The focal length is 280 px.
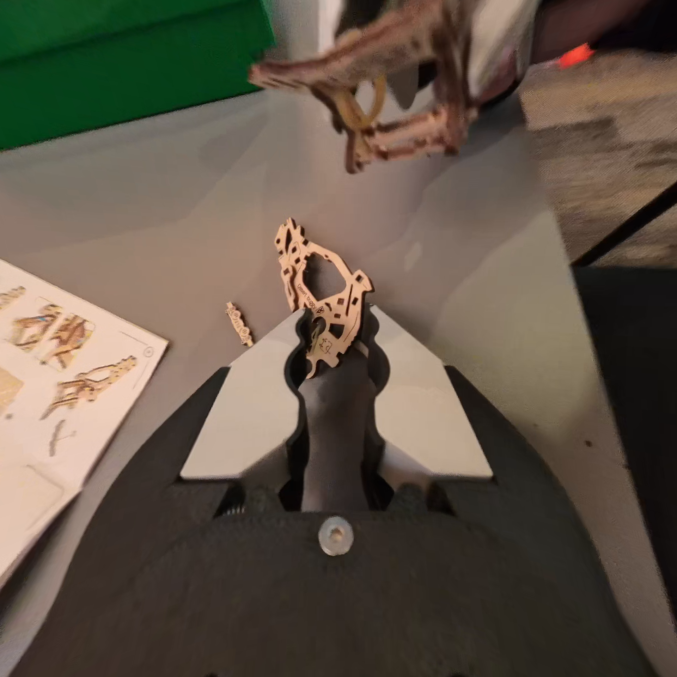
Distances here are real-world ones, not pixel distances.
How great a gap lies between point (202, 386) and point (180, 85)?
0.819 feet

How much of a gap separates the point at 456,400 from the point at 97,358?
0.20 m

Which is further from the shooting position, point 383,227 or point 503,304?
point 383,227

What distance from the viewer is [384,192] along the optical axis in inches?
7.25

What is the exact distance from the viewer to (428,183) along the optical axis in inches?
7.18

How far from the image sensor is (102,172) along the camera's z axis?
218 mm

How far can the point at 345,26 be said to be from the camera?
83 mm

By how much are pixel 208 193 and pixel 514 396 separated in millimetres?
231

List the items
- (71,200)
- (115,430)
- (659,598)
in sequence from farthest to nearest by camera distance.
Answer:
(71,200) > (115,430) > (659,598)

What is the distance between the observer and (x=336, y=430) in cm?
14.7

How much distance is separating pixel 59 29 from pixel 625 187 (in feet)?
4.38

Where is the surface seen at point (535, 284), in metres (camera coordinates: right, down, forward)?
(0.109, -0.030, 0.156)

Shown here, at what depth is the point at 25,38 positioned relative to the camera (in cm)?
17.3

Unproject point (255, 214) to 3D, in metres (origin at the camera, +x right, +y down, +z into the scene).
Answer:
(-0.056, -0.083, 0.191)

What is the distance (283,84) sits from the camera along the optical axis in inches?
2.98

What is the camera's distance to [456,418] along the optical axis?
0.247 feet

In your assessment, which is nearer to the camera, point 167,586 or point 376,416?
point 167,586
